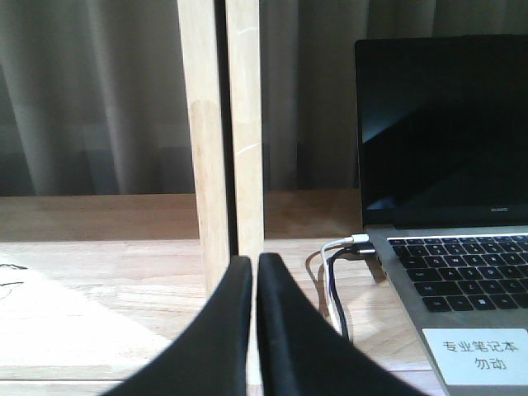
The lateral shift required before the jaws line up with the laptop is 221 mm to the right.
